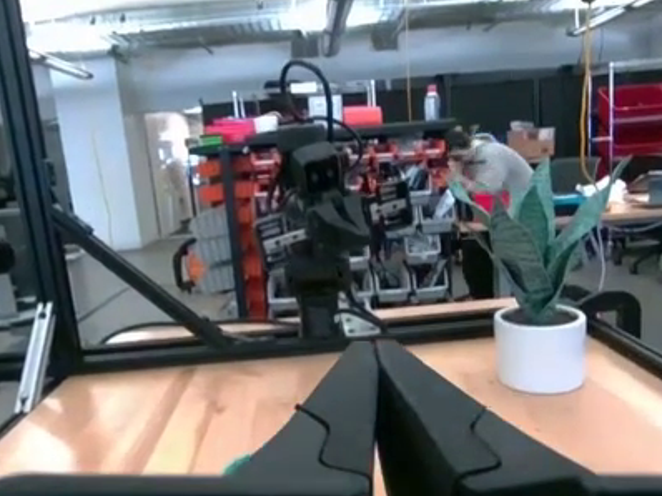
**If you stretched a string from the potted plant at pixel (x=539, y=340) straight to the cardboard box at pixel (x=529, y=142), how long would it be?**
~132.7in

